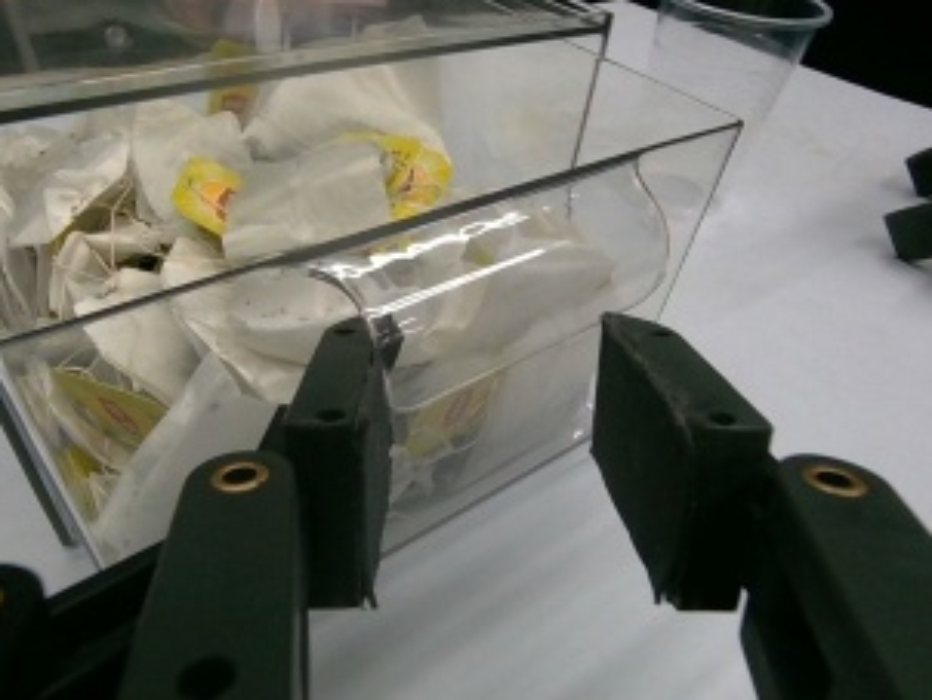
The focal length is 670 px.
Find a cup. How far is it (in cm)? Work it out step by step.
Location: (739, 23)
Edge pixels: (658, 22), (776, 94)
Apparent size = √((776 − 658)² + (94 − 22)²) = 138 px
Real size ≈ 5.8 cm
Distance from the camera = focal length × real size ÷ apparent size = 670 × 5.8 ÷ 138 = 28.2 cm
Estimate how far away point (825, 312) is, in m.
0.273
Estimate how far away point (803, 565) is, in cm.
6.1
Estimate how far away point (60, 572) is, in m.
0.162
